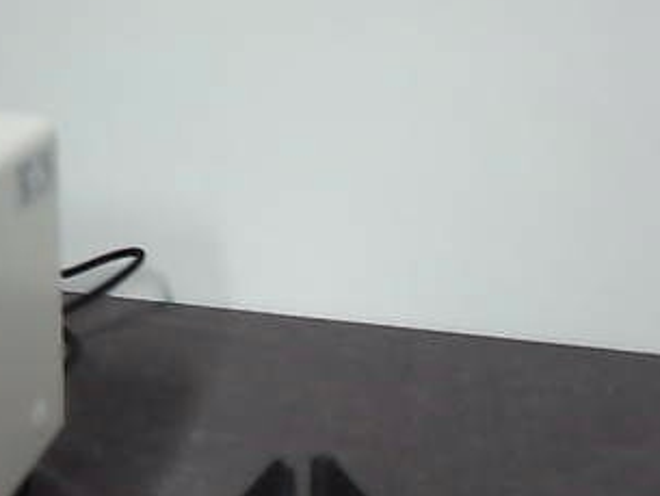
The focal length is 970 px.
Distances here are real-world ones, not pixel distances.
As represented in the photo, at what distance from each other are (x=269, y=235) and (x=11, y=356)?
0.324 metres

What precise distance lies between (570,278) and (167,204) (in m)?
0.312

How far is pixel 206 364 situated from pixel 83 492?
167 millimetres

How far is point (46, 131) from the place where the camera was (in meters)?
0.469

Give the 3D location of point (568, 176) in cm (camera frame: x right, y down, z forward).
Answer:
(17.3, -5.2, 72.0)

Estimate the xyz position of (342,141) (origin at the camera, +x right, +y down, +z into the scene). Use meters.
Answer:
(0.010, -0.078, 0.721)

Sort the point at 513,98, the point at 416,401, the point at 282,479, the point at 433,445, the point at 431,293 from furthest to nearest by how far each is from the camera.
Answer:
the point at 431,293 > the point at 513,98 > the point at 416,401 > the point at 433,445 > the point at 282,479

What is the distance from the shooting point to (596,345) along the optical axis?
0.765 meters

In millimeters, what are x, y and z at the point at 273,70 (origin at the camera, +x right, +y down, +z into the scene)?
(-41, -129, 706)

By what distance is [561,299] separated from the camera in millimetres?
754

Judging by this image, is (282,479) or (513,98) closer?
(282,479)

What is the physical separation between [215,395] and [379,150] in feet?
0.717

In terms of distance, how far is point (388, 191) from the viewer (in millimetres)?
732

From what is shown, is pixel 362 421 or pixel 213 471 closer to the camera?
pixel 213 471

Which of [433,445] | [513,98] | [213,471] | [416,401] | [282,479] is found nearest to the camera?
[282,479]

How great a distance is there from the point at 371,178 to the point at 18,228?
33.9 cm

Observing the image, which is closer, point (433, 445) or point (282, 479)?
point (282, 479)

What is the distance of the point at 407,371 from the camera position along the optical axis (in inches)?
27.42

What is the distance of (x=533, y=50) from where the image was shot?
0.690 meters

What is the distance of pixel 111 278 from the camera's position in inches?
29.50

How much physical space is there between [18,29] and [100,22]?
62 mm

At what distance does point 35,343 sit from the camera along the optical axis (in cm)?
47.7

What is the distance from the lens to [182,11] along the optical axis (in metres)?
0.696
